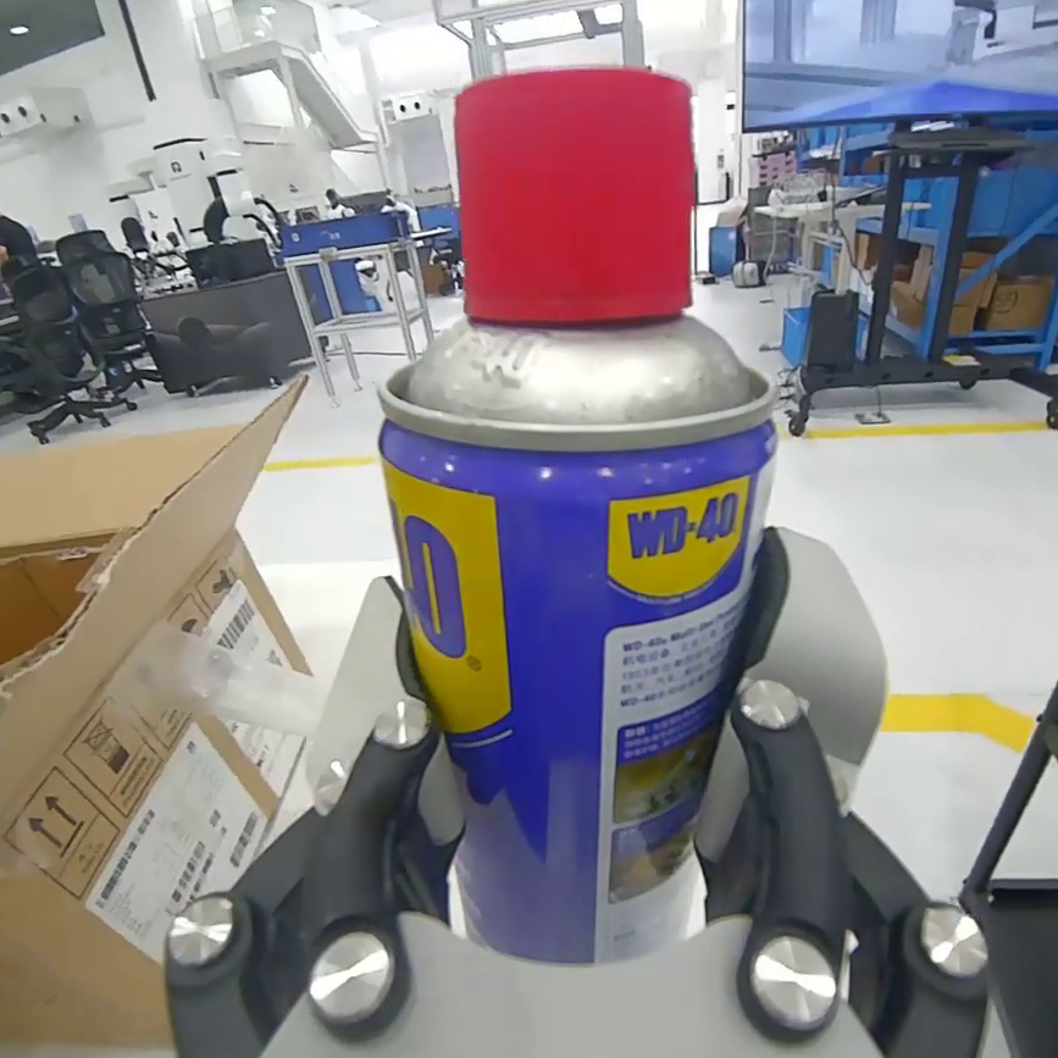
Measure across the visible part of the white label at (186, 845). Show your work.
Physical span: about 9.9 cm
Opposite edges: (128, 939), (233, 773)
Span in the image = sqrt((233 - 128)^2 + (939 - 773)^2) = 196 px
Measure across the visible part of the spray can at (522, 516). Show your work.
Physical span: about 5.4 cm
Opposite edges: (392, 516), (763, 516)
Span in the image = 763 - 392 = 371 px
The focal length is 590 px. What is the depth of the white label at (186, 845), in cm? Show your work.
Depth = focal length * physical span / span in the image = 590 * 9.9 / 196 = 29.8 cm
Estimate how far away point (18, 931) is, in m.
0.214
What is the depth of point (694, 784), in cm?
10.4
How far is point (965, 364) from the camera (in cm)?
238.4
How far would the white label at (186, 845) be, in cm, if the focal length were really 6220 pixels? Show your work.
Depth = focal length * physical span / span in the image = 6220 * 9.9 / 196 = 314.2 cm
